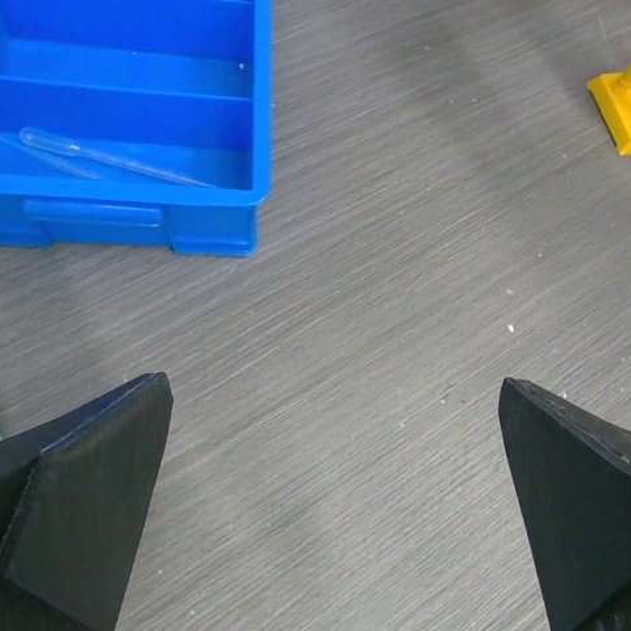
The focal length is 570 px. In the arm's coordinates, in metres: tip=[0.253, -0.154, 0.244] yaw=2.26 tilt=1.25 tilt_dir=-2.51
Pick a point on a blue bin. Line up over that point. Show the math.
Blue bin: at (120, 49)
Spot straight below the gripper: (273, 477)
Offset right in the image ≈ -0.130 m
Offset up in the image ≈ 0.312 m
Image right, in the arm's axes = (cos(yaw), sin(yaw)) = (cos(2.26), sin(2.26)) = (-0.636, 0.772)
Image up, in the arm's axes = (-sin(yaw), cos(yaw)) = (-0.772, -0.636)
Move = offset right × image right + offset up × image up = -0.130 × (-0.636, 0.772) + 0.312 × (-0.772, -0.636) = (-0.158, -0.299) m
Target = tip + move = (0.253, -0.154) + (-0.158, -0.299) = (0.095, -0.453) m
Distance to move = √((-0.158)² + (-0.299)²) = 0.338 m
Lined up already (within 0.02 m)? 0.338 ≥ 0.02, so no
